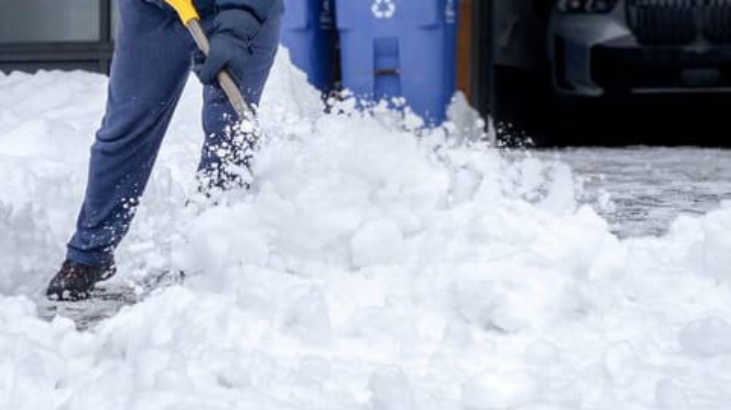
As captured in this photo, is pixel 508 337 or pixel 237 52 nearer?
pixel 508 337

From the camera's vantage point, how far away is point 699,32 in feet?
26.4

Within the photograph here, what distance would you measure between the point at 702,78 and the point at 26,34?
4.22 meters

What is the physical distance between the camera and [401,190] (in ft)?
12.5

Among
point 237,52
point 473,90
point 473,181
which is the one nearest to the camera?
point 237,52

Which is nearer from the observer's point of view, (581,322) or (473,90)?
(581,322)

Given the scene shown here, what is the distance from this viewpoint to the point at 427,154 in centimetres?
425

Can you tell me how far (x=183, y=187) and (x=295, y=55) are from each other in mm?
2720

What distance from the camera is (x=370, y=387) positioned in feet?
7.88

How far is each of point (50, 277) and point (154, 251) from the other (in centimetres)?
34

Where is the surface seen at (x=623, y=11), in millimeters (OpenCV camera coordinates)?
(1599, -1199, 8146)

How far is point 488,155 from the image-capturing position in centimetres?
458

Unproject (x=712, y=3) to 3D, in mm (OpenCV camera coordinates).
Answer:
(2126, -1235, 8065)

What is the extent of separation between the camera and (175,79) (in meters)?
3.82

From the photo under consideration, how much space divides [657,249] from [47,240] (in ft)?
6.02

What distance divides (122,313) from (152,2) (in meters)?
1.04

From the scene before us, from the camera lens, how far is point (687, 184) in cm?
583

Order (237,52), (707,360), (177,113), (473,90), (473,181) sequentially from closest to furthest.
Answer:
1. (707,360)
2. (237,52)
3. (473,181)
4. (177,113)
5. (473,90)

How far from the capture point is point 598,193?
18.2ft

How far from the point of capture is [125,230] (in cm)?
390

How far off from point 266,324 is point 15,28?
6011mm

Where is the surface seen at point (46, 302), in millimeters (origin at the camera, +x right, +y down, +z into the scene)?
(-871, 267, 3638)

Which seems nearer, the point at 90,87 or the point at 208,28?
the point at 208,28
